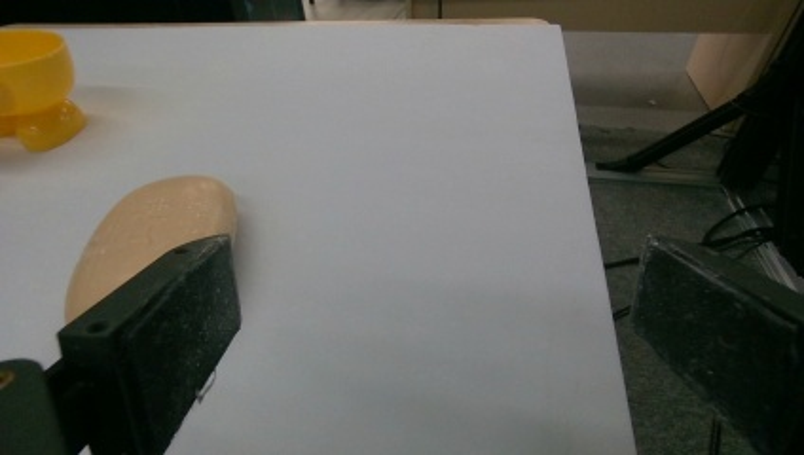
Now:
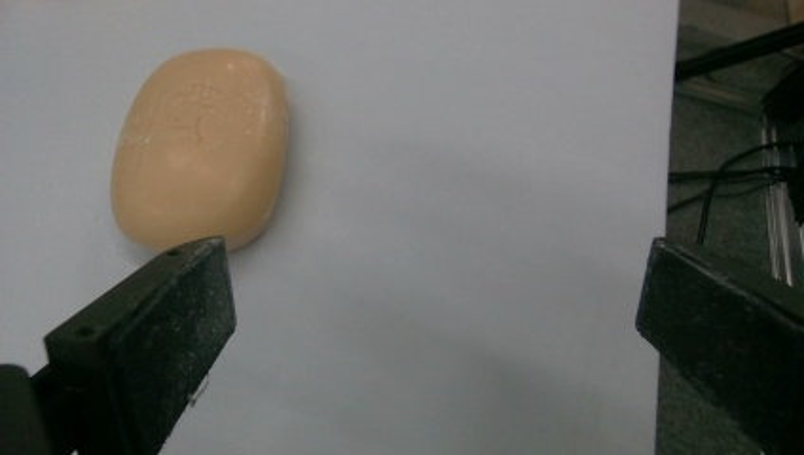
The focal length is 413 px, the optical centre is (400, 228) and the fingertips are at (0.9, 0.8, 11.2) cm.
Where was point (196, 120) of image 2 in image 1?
[148, 228]
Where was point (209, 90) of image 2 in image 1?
[163, 204]
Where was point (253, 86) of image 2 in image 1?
[203, 197]
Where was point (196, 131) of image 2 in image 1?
[147, 237]
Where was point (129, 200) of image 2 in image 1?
[80, 301]
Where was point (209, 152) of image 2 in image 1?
[156, 250]
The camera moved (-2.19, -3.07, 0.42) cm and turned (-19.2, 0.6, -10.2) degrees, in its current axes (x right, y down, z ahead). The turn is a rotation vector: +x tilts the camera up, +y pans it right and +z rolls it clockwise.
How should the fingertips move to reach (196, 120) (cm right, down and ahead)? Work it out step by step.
Same point in image 1: (148, 228)
Lens distortion: small
Corrected for the turn = (148, 228) rotated by (19.2, -0.6, 10.2) degrees = (139, 34)
Parallax in y = 34 − 120 = -86 px
Pixels from centre = 34 − 228 = -194 px
Depth = (focal length × move down − pixels from centre × move ahead) ÷ parallax = (413 × (-3.07) − (-194) × 0.42) ÷ (-86) = (-1267.91 − (-81.48)) ÷ (-86) = -1186.43 ÷ (-86) = 13.8 cm
Right of the camera = (x − centre x) × depth ÷ focal length = (196 − 400) × 13.8 ÷ 413 = -6.8 cm
Down from the camera = (y − centre y) × depth ÷ focal length = (120 − 228) × 13.8 ÷ 413 = -3.6 cm
From the fingertips = (right, down, depth) − fingertips = (-6.8, -3.6, 13.8) − (0.9, 0.8, 11.2) = (-7.7, -4.4, 2.6) cm
Is that point where the fingertips would close? no
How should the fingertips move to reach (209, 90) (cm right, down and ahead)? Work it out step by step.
Same point in image 1: (163, 204)
Lens distortion: small
Corrected for the turn = (163, 204) rotated by (19.2, -0.6, 10.2) degrees = (155, 8)
Parallax in y = 8 − 90 = -82 px
Pixels from centre = 8 − 228 = -220 px
Depth = (focal length × move down − pixels from centre × move ahead) ÷ parallax = (413 × (-3.07) − (-220) × 0.42) ÷ (-82) = (-1267.91 − (-92.4)) ÷ (-82) = -1175.51 ÷ (-82) = 14.3 cm
Right of the camera = (x − centre x) × depth ÷ focal length = (209 − 400) × 14.3 ÷ 413 = -6.6 cm
Down from the camera = (y − centre y) × depth ÷ focal length = (90 − 228) × 14.3 ÷ 413 = -4.8 cm
From the fingertips = (right, down, depth) − fingertips = (-6.6, -4.8, 14.3) − (0.9, 0.8, 11.2) = (-7.5, -5.6, 3.1) cm
Is that point where the fingertips would close? no
